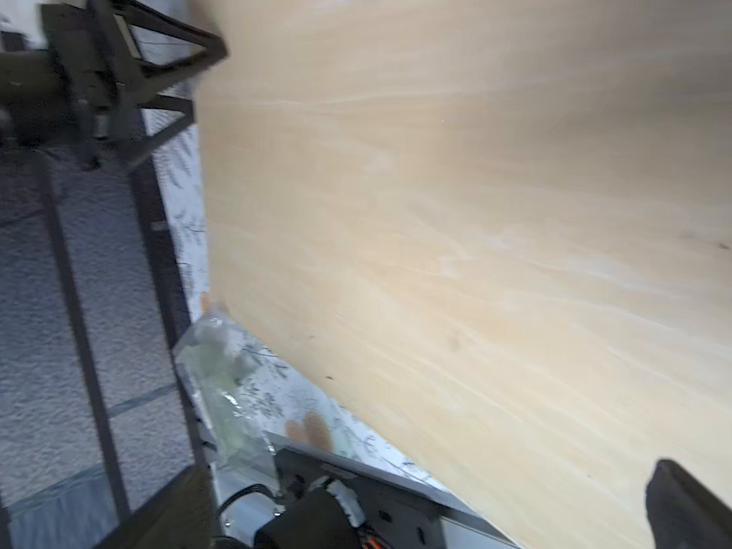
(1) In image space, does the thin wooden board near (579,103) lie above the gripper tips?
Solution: Yes.
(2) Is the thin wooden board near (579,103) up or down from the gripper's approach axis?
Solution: Up.
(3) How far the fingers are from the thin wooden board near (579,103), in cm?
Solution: Approximately 14.3 cm.
